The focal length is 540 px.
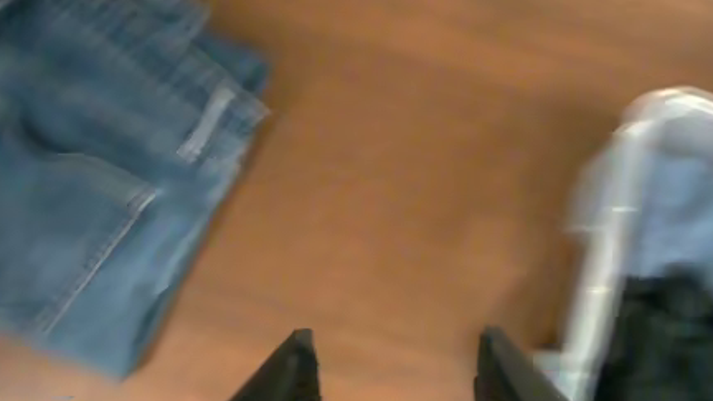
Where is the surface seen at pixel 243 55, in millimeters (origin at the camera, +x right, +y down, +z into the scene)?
(-95, -124, 458)

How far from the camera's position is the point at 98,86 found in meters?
0.428

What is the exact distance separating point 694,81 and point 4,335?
24.57 inches

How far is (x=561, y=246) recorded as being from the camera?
44.6 centimetres

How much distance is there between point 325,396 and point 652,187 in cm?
30.1

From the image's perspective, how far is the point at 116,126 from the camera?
42.7cm

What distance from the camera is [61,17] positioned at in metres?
0.422

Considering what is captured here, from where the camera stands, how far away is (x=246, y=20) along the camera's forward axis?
0.480 meters

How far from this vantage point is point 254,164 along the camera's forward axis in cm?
46.3

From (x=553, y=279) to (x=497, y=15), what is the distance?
24.2 cm

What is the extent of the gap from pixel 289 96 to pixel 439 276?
201mm

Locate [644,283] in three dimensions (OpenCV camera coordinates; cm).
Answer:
(21.7, 6.2, 38.8)

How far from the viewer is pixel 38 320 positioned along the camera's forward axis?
42.2cm

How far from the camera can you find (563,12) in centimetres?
47.3

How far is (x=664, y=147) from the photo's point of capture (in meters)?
0.384

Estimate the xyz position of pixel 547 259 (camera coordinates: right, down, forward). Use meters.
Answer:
(0.162, 0.050, 0.445)

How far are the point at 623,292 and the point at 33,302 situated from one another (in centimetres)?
43.9
